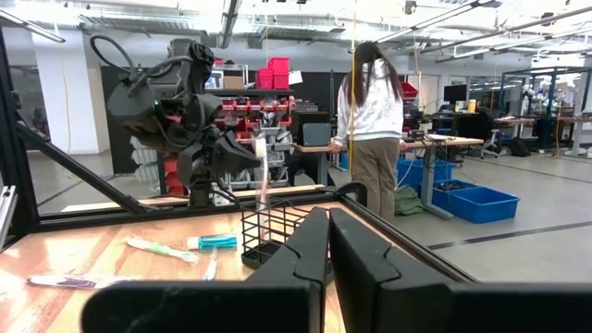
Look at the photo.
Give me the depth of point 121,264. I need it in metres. 0.512 m
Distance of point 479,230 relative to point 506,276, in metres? 0.756 m
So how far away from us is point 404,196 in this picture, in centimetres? 319.4 cm
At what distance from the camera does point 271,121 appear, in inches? 93.1 in
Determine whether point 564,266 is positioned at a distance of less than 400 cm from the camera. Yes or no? yes
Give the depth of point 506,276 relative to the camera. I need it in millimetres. 1946 mm
